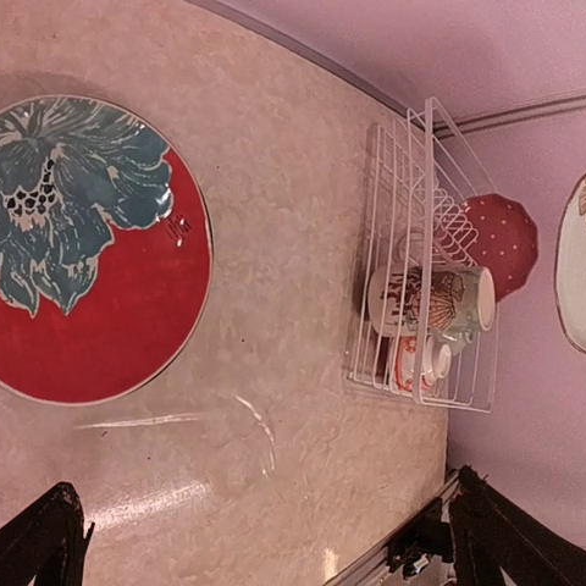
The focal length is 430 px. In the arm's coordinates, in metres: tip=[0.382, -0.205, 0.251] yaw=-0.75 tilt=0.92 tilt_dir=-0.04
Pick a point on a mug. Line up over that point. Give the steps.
Mug: pixel (463, 289)
Spot straight below the gripper: (35, 401)
Offset right in the picture ≈ 0.394 m
Offset up in the picture ≈ 0.079 m
Picture right, in the arm's axes = (cos(yaw), sin(yaw)) = (cos(-0.75), sin(-0.75)) = (0.732, -0.682)
Picture up, in the arm's axes = (-sin(yaw), cos(yaw)) = (0.682, 0.732)
Move = offset right × picture right + offset up × picture up = 0.394 × (0.732, -0.682) + 0.079 × (0.682, 0.732) = (0.342, -0.211) m
Goal = tip + move = (0.382, -0.205) + (0.342, -0.211) = (0.724, -0.416) m
Distance to move = √(0.342² + (-0.211)²) = 0.402 m
Already lined up (within 0.02 m)? 0.402 ≥ 0.02, so no
